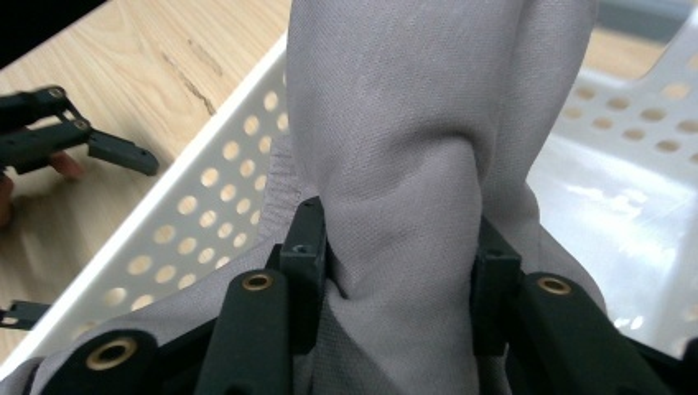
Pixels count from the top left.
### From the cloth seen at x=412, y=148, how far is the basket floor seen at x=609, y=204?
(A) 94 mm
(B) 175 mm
(B)

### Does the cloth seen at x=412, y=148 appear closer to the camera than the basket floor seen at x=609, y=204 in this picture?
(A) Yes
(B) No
(A)

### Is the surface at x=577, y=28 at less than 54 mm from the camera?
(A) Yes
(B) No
(B)

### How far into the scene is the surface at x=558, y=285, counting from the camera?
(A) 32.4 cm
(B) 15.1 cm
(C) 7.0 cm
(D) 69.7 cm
(C)

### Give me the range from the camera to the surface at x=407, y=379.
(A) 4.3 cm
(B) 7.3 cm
(B)

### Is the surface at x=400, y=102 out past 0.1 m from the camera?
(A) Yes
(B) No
(B)

